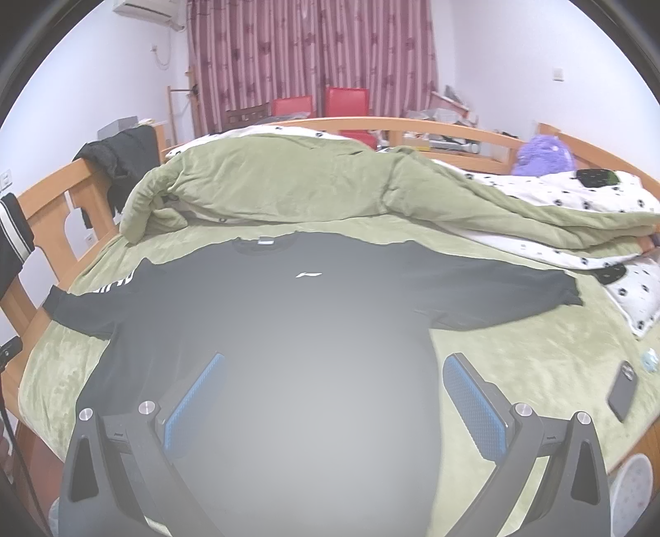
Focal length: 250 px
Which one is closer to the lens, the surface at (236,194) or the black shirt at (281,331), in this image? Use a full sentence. Of the surface at (236,194) and the black shirt at (281,331), nearest the camera position is the black shirt at (281,331).
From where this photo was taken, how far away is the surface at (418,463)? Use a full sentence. The depth of the surface at (418,463) is 215 mm.
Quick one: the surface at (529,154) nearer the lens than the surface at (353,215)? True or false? False.
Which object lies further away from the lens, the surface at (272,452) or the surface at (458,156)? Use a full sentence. Of the two, the surface at (272,452) and the surface at (458,156), the farther is the surface at (458,156).
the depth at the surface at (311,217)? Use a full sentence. From the look of it, the surface at (311,217) is 690 mm from the camera.
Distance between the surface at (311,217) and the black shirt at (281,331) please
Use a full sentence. The actual distance between the surface at (311,217) and the black shirt at (281,331) is close to 398 mm.
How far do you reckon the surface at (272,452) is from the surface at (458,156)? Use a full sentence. From the surface at (272,452) to the surface at (458,156) it is 1307 mm.
